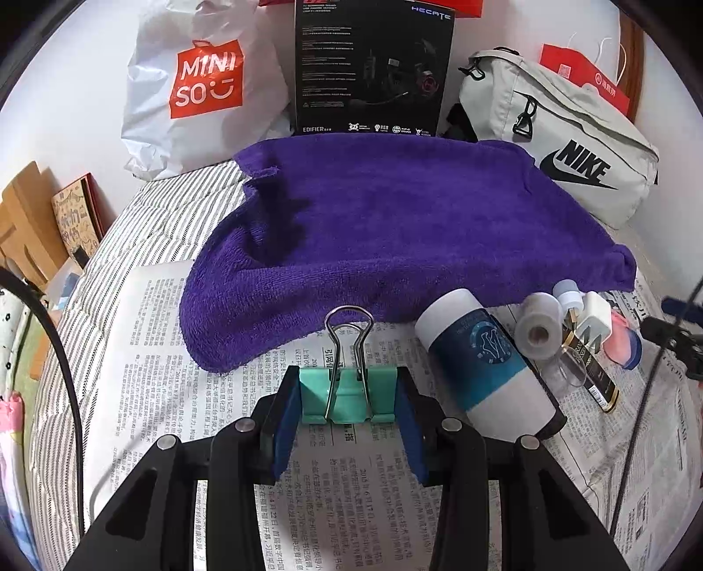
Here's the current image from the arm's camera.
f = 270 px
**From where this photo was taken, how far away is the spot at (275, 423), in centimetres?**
about 7.5 cm

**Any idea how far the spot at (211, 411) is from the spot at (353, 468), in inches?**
about 2.8 in

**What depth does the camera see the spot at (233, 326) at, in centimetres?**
about 11.8 cm

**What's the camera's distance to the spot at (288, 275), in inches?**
about 4.6 in

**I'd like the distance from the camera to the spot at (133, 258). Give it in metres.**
about 0.181 m

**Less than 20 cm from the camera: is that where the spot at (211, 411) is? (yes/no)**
yes

